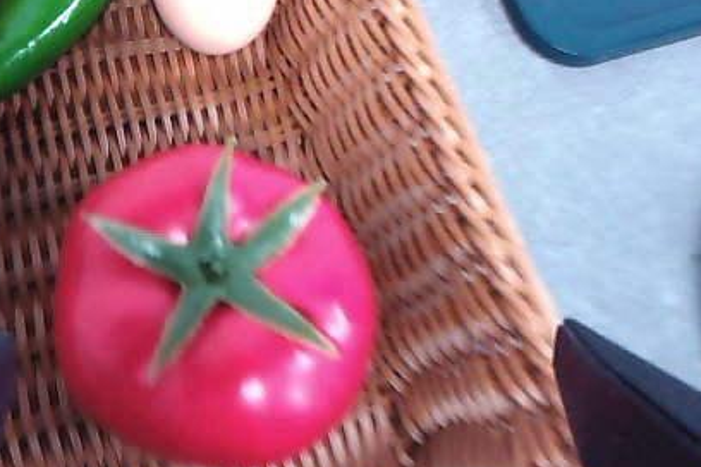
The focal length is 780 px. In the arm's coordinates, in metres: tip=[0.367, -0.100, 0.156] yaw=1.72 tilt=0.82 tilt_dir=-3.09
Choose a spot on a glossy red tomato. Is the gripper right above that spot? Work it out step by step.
Glossy red tomato: at (246, 394)
Going straight down, the gripper lands at: (269, 402)
Offset right in the picture: about -0.005 m
Offset up in the picture: about 0.002 m
Picture right, in the arm's axes = (cos(yaw), sin(yaw)) = (cos(1.72), sin(1.72)) = (-0.149, 0.989)
Picture up, in the arm's axes = (-sin(yaw), cos(yaw)) = (-0.989, -0.149)
Move = offset right * picture right + offset up * picture up = -0.005 * (-0.149, 0.989) + 0.002 * (-0.989, -0.149) = (-0.001, -0.005) m
New position = tip + move = (0.367, -0.100) + (-0.001, -0.005) = (0.366, -0.105) m
Distance to move = sqrt((-0.001)^2 + (-0.005)^2) = 0.005 m
Lined up (within 0.02 m)? 0.005 < 0.02, so yes
